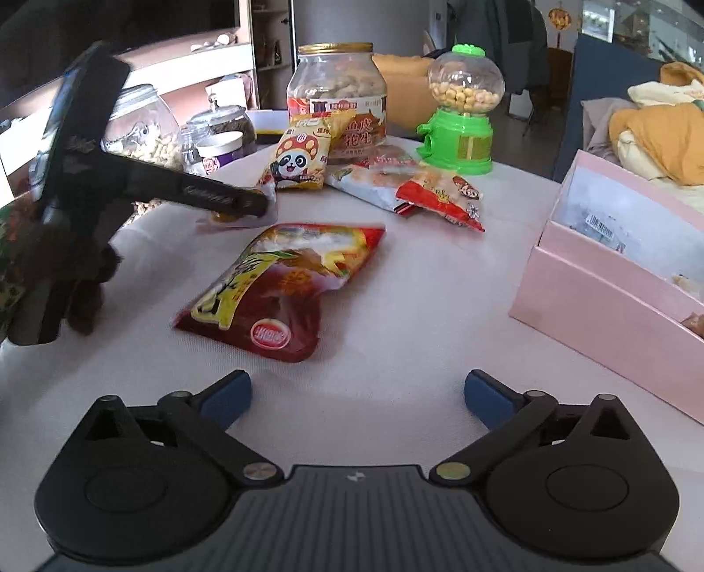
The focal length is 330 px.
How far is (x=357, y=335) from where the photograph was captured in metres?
0.173

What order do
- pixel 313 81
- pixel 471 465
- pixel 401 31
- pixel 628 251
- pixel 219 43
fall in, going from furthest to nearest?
pixel 401 31
pixel 219 43
pixel 313 81
pixel 628 251
pixel 471 465

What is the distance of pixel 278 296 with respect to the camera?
0.559 ft

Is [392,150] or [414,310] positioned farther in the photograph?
[392,150]

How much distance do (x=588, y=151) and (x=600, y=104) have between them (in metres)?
0.286

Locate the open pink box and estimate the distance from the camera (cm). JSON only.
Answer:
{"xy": [616, 308], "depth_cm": 12.9}

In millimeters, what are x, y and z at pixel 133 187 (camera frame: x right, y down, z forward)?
(-119, -58, 137)

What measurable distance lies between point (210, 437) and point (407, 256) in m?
0.182

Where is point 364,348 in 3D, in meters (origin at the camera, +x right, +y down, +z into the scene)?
(0.004, 0.026, 0.167)

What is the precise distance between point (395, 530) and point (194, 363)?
0.150m

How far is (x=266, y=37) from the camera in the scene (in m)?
1.838

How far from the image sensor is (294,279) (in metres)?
0.180

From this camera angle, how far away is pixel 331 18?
2302 millimetres

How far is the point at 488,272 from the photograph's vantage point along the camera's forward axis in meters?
0.209

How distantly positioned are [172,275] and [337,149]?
223mm

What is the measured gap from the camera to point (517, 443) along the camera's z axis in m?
0.062

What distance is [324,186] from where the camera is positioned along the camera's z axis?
0.303 m

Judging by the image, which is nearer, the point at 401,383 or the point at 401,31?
the point at 401,383
